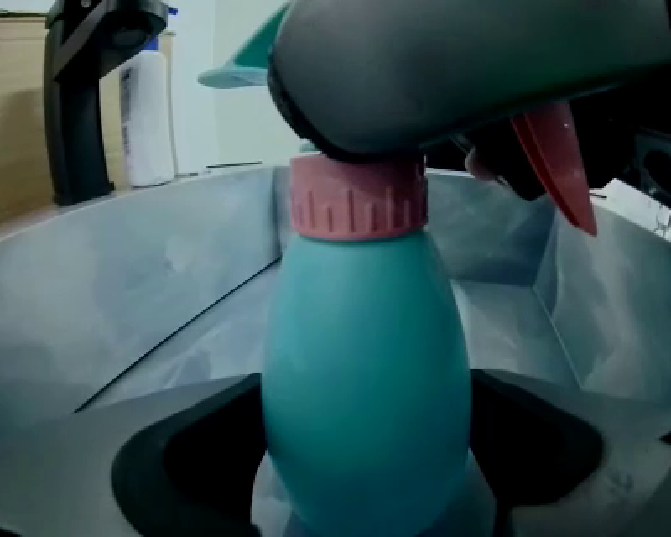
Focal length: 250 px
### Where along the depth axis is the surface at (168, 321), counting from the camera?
0.210 meters

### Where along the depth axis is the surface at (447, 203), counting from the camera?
0.249 meters

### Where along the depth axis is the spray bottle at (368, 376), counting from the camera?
0.055 meters

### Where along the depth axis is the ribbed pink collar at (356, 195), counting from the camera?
0.052 meters

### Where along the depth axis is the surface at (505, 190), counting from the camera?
0.218 meters

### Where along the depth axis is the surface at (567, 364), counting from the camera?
0.150 meters

